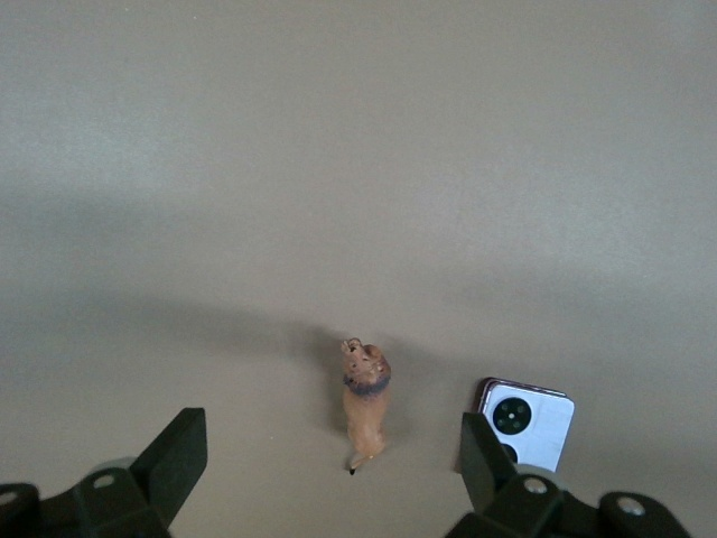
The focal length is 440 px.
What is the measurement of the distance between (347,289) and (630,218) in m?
0.232

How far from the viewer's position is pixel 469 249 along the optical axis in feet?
1.116

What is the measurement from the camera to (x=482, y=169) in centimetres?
33.3

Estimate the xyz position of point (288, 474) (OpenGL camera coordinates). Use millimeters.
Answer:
(-61, -165, -356)

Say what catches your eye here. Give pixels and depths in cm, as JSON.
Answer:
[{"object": "lion statue", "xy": [366, 405], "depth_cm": 29.2}]

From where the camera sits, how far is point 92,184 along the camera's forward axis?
1.046 ft

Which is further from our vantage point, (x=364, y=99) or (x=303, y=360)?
(x=303, y=360)

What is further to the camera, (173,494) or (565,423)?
(565,423)

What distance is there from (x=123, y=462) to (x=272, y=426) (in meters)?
0.117

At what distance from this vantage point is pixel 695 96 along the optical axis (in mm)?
334

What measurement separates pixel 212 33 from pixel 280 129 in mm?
83

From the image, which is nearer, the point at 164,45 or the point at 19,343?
the point at 164,45

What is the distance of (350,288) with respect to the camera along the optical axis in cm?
33.9

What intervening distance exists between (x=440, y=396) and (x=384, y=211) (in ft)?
0.513

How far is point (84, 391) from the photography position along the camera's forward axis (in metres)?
0.338

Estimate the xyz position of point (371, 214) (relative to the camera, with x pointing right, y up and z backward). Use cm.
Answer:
(0.7, 4.5, -33.3)

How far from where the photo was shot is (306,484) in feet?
1.173

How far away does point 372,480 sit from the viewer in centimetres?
36.0
